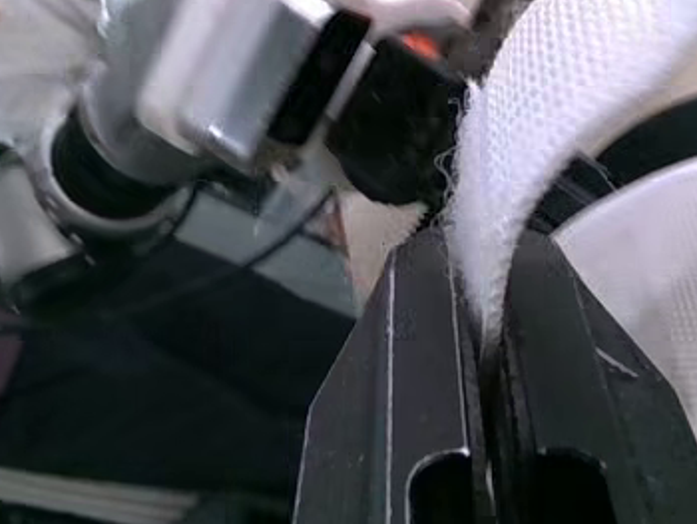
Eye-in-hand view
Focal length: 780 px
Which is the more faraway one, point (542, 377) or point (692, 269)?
point (692, 269)

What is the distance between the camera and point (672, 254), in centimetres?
16.4 cm

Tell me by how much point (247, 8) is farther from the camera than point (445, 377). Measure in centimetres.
8.2 cm

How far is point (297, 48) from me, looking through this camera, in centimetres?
14.9 cm

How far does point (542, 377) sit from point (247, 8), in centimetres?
10.7 cm

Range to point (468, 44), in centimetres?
18.6 cm

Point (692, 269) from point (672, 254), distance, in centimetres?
0.8 cm

